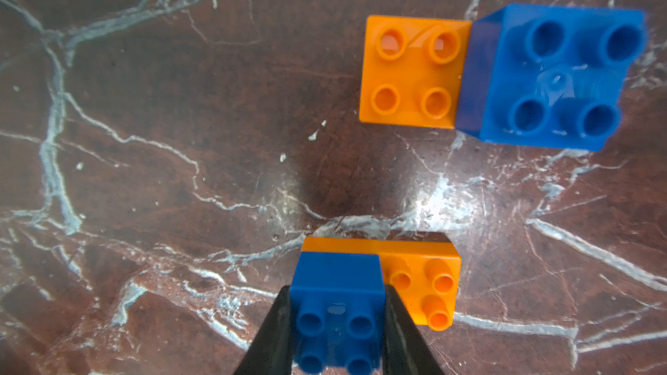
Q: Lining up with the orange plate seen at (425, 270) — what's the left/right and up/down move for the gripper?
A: 3.5cm right, then 0.6cm up
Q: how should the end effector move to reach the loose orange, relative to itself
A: 2.4cm right, then 7.4cm up, then 2.2cm forward
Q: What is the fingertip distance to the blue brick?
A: ~1.3cm
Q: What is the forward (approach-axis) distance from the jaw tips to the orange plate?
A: ~0.5cm
